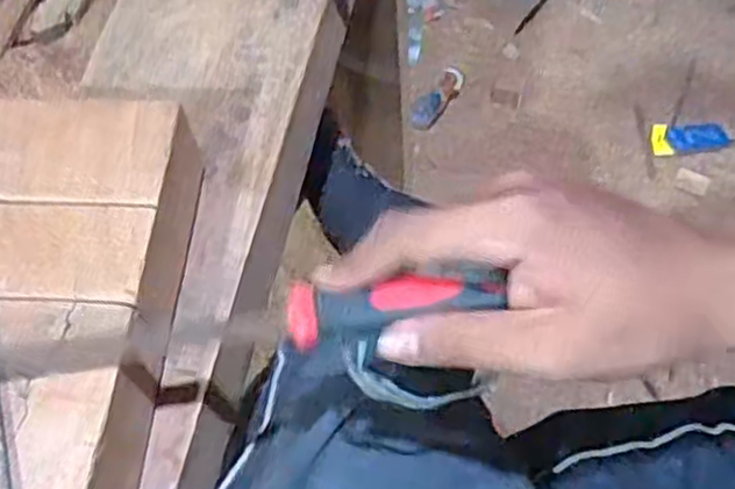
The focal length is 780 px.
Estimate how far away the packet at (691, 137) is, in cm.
129.8
